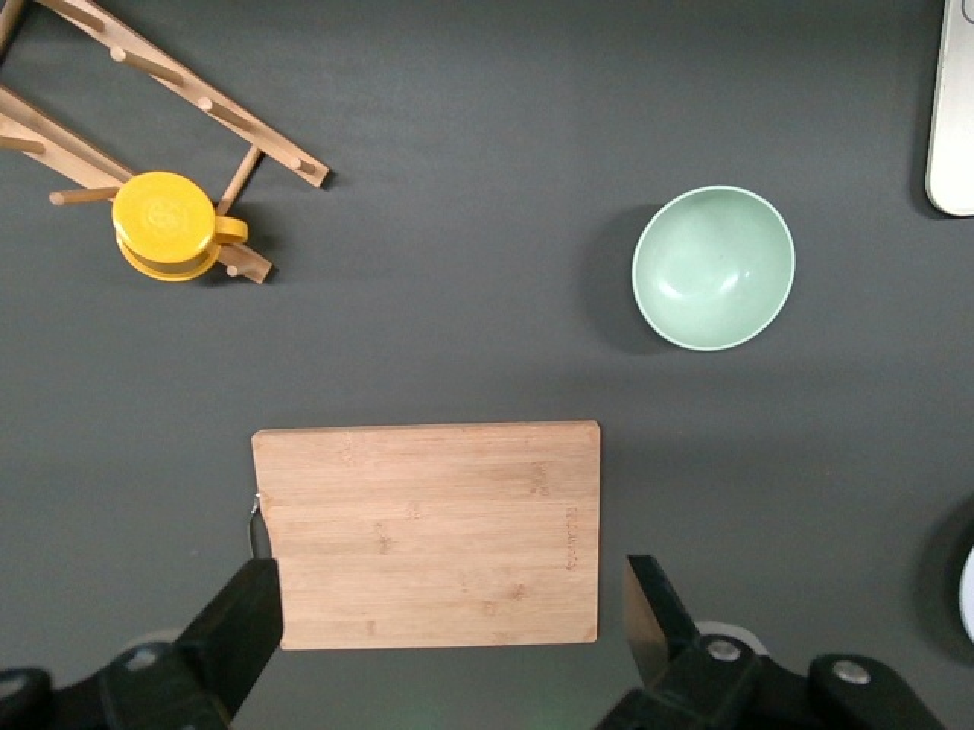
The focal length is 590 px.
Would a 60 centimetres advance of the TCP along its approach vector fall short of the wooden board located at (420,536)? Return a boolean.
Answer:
False
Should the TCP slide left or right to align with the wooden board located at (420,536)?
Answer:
Left
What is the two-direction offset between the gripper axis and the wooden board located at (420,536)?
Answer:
Left by 6.0 centimetres and down by 13.7 centimetres
